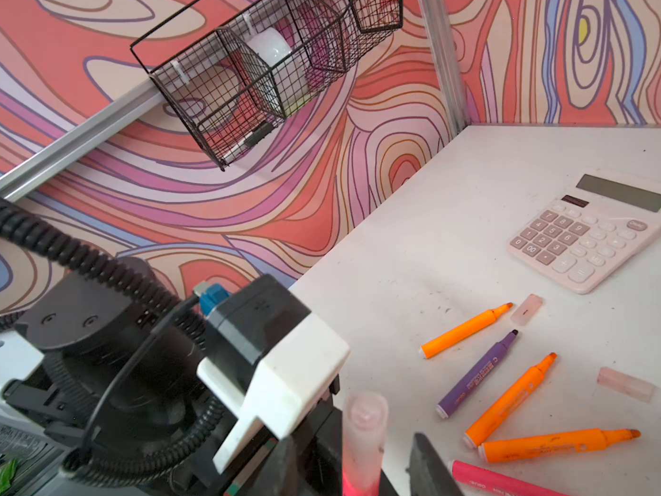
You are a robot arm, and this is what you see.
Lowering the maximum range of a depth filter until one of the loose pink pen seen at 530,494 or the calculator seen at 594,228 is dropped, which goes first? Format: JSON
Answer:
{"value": "the calculator"}
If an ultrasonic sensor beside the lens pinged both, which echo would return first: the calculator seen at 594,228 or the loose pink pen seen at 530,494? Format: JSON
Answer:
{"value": "the loose pink pen"}
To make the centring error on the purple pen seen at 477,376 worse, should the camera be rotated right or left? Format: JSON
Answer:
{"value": "left"}
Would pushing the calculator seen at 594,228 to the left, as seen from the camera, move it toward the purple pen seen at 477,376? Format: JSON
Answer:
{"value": "yes"}
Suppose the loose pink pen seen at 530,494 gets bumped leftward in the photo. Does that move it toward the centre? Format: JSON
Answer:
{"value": "yes"}
